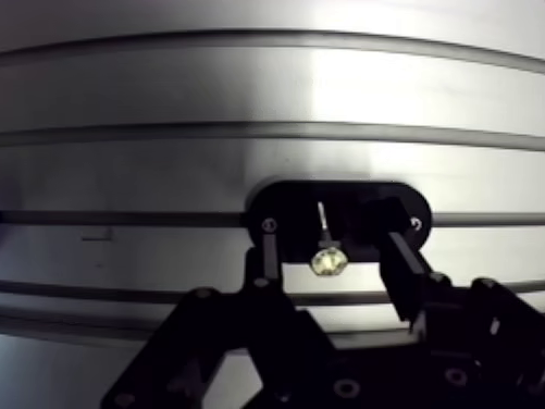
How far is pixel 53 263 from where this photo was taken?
237 mm

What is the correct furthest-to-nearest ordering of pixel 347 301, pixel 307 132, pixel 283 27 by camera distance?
pixel 347 301, pixel 307 132, pixel 283 27

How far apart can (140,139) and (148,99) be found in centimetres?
2.3

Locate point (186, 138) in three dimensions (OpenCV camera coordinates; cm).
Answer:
(-4.6, -3.6, 22.1)

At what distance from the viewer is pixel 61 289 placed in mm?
247

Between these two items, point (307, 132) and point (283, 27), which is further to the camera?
point (307, 132)

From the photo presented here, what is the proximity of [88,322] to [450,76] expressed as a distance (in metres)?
0.271

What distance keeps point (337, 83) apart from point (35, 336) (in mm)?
251

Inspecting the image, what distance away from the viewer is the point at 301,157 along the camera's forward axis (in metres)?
0.224

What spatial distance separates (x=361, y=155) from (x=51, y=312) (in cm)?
22.3

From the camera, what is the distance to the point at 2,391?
25.4cm

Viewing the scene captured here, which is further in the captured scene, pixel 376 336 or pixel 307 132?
pixel 376 336

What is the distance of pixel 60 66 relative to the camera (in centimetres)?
20.6

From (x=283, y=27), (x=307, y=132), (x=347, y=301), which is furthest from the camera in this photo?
(x=347, y=301)

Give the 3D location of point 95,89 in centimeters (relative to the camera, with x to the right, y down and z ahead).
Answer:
(-9.8, -6.4, 21.1)

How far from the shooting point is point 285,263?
24.0cm

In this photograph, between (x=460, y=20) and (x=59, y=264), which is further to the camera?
(x=59, y=264)

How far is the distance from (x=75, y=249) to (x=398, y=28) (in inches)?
8.98

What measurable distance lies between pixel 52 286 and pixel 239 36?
0.196 m

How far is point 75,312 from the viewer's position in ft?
0.812

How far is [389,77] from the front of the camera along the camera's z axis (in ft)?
0.703

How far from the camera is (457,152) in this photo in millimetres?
226

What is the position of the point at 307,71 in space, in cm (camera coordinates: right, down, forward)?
(1.9, -7.0, 21.3)
